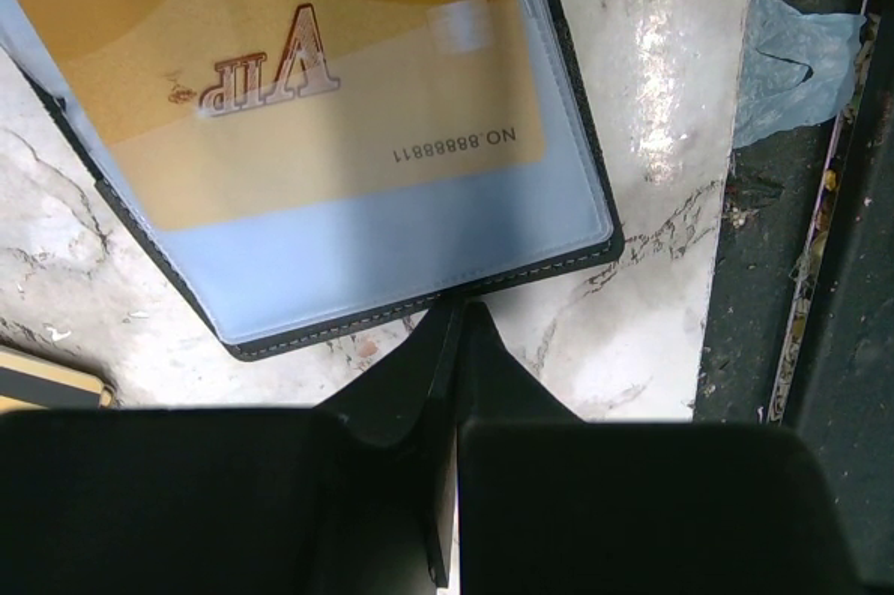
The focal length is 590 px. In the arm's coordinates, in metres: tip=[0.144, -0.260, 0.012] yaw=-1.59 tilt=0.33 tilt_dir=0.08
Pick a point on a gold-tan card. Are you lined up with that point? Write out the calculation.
Gold-tan card: at (362, 68)
Where the gripper would land: (460, 308)
Offset right in the picture ≈ -0.015 m
Offset up in the picture ≈ 0.065 m
Picture right, in the arm's axes = (cos(yaw), sin(yaw)) = (cos(-1.59), sin(-1.59)) = (-0.019, -1.000)
Picture up, in the arm's axes = (-sin(yaw), cos(yaw)) = (1.000, -0.019)
Move = offset right × picture right + offset up × picture up = -0.015 × (-0.019, -1.000) + 0.065 × (1.000, -0.019) = (0.065, 0.014) m
Target = tip + move = (0.144, -0.260) + (0.065, 0.014) = (0.209, -0.246) m
Length of the move = √(0.065² + 0.014²) = 0.066 m
Lined up (within 0.02 m)? 0.066 ≥ 0.02, so no
